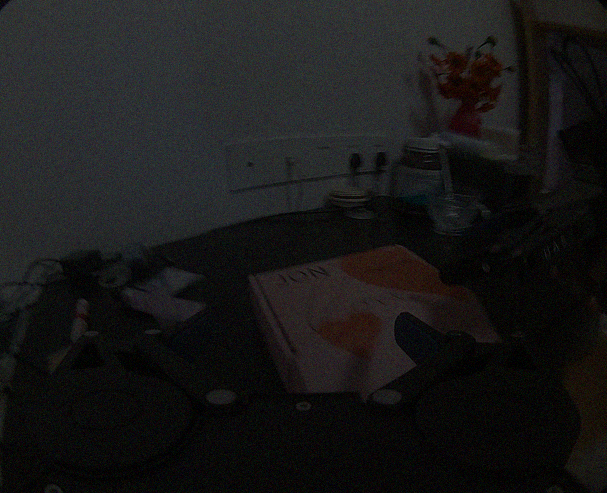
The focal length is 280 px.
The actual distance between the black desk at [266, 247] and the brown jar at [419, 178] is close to 0.33 m.
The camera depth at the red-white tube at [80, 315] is 0.26 m.
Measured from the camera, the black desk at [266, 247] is 0.46 m away.
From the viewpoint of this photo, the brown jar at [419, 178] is 0.52 m away.
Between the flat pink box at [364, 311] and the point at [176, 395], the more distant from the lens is the flat pink box at [364, 311].
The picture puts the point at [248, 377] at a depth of 0.23 m.
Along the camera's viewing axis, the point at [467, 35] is 0.71 m out.
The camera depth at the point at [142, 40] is 0.33 m.
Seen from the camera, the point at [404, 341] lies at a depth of 0.12 m.
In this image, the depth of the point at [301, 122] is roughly 0.55 m.
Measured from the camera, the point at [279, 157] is 0.55 m away.
